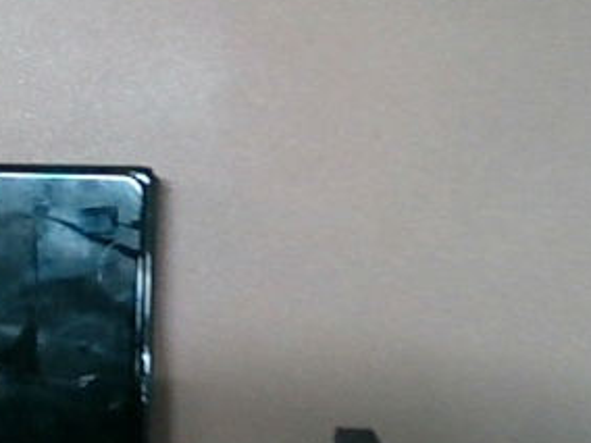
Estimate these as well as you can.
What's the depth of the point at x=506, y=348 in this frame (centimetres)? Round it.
Roughly 20 centimetres from the viewpoint.
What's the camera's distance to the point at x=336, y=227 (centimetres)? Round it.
The point at x=336, y=227 sits about 20 centimetres away.
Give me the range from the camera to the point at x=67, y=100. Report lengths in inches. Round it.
About 8 inches from the camera.
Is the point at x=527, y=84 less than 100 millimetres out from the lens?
No
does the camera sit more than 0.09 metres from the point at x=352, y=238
Yes
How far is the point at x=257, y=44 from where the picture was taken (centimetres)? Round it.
20 centimetres from the camera.
